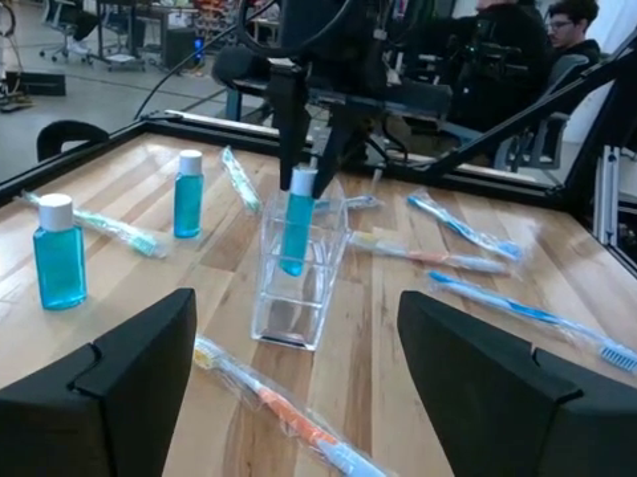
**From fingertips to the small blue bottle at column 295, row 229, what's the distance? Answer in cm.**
24.0

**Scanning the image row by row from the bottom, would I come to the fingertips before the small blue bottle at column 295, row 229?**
yes

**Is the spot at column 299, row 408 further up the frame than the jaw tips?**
no

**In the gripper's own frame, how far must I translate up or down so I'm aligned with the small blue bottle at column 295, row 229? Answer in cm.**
down by 5.4

